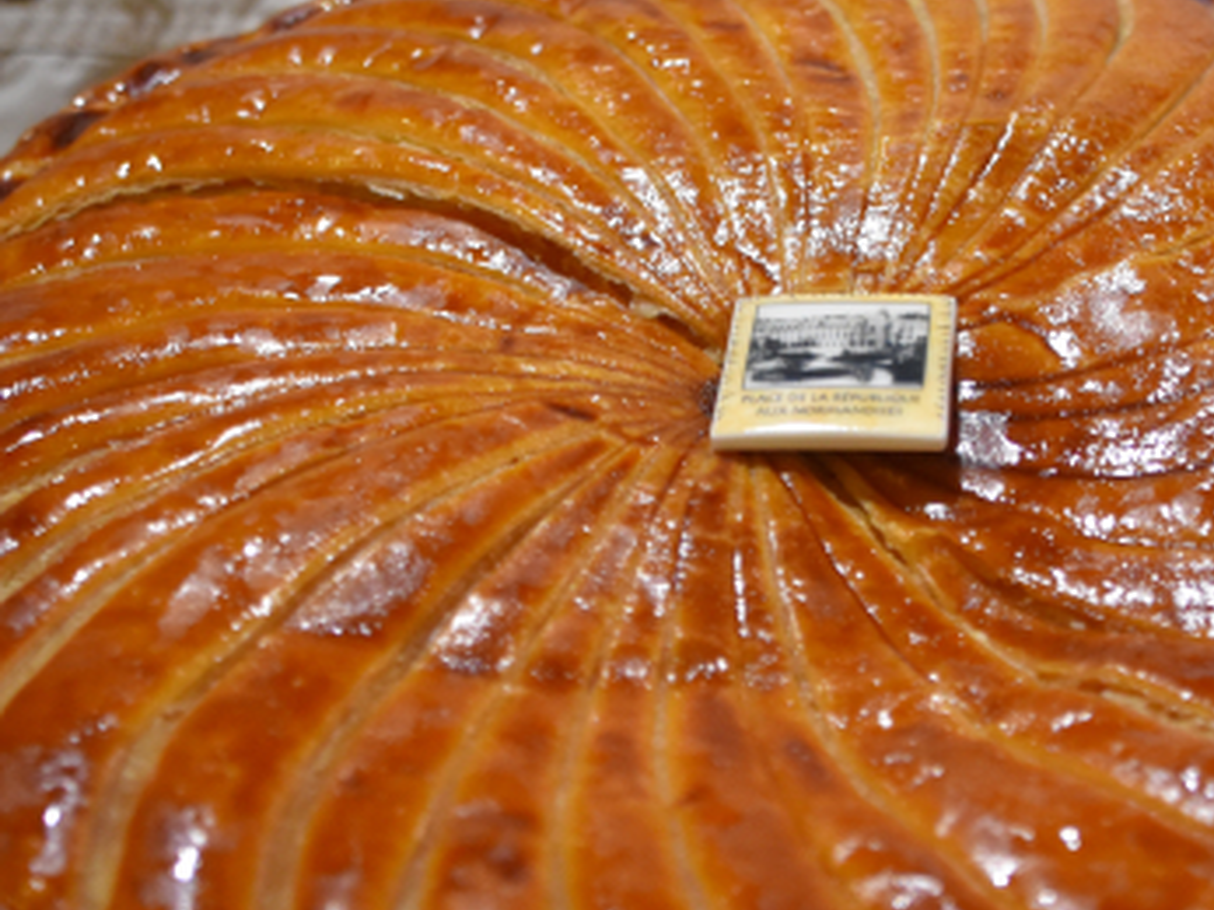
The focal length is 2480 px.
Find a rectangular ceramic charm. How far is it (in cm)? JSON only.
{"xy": [837, 372], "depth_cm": 30.5}
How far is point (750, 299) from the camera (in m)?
0.316
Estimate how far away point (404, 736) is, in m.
0.268
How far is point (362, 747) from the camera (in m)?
0.267
